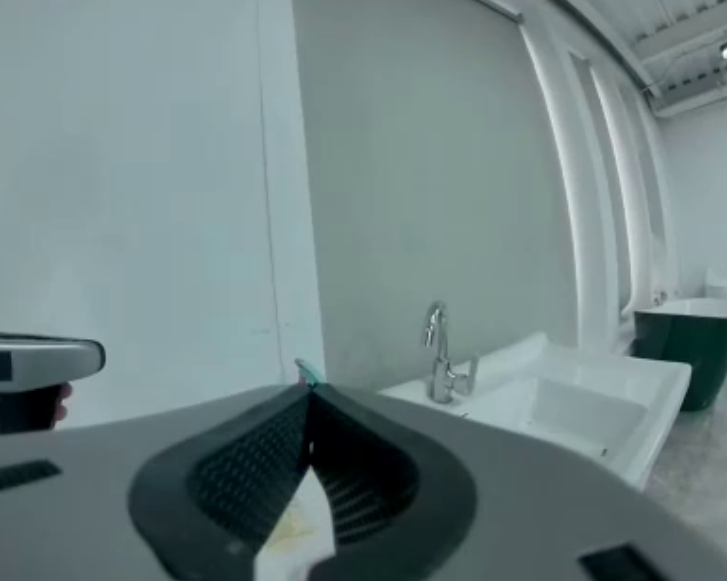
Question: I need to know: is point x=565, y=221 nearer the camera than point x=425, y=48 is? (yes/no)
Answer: No

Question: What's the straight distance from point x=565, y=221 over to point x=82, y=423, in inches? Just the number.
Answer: 79.3

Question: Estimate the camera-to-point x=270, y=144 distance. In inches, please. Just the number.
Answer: 21.0

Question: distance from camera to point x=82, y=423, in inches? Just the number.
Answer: 15.6

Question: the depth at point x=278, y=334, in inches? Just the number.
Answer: 22.5

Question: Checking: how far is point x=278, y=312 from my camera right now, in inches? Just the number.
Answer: 22.3

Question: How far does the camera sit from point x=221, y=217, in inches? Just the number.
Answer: 19.9

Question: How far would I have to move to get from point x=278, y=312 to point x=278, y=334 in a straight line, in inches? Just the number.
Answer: 1.9

